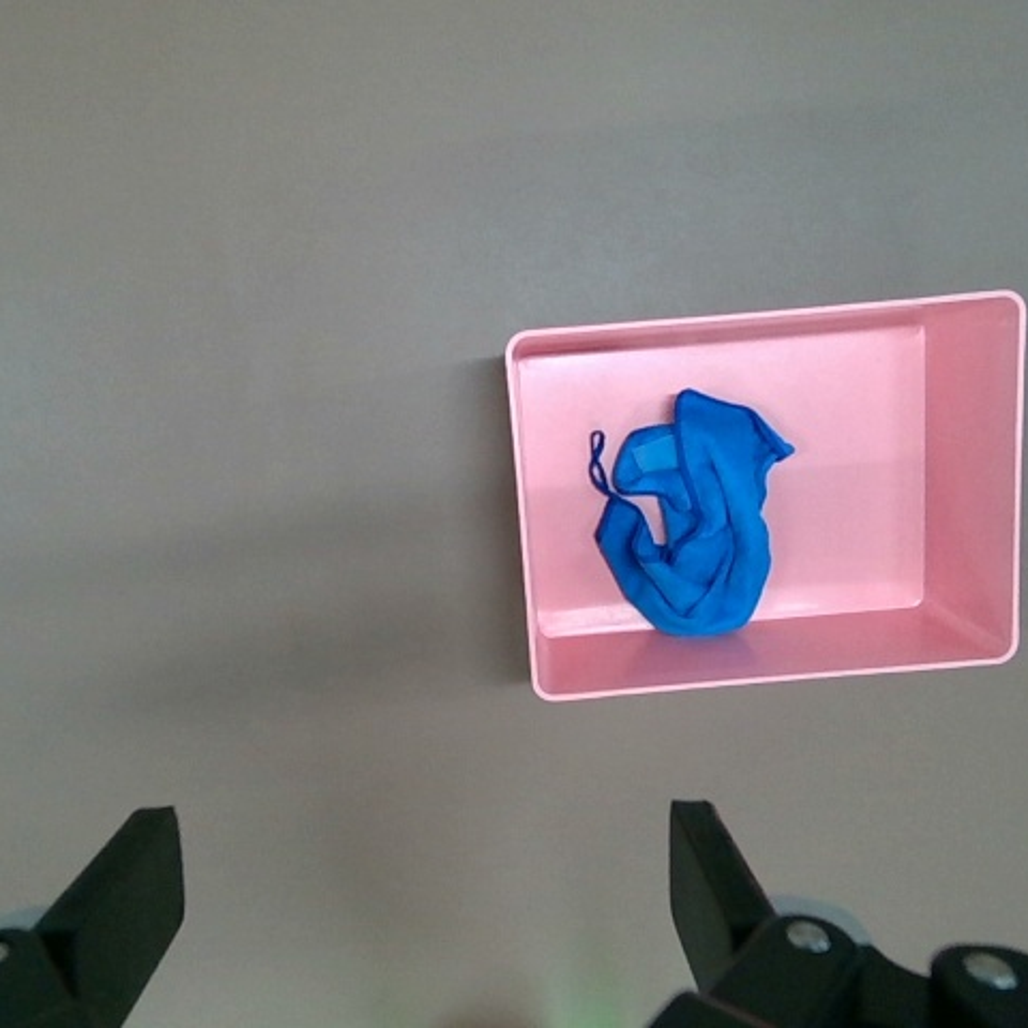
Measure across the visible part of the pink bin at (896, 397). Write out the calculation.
Actual size ~ 33.5 cm
Opposite edges: (521, 517), (1020, 476)
Apparent size = sqrt((1020 - 521)**2 + (517 - 476)**2) = 501 px
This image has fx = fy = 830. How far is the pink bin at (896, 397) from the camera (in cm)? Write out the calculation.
Depth = focal length * actual size / apparent size = 830 * 33.5 / 501 = 55.5 cm
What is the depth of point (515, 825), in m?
0.678
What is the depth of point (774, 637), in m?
0.615
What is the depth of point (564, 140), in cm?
58.3
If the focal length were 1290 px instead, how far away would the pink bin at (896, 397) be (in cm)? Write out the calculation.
Depth = focal length * actual size / apparent size = 1290 * 33.5 / 501 = 86.3 cm
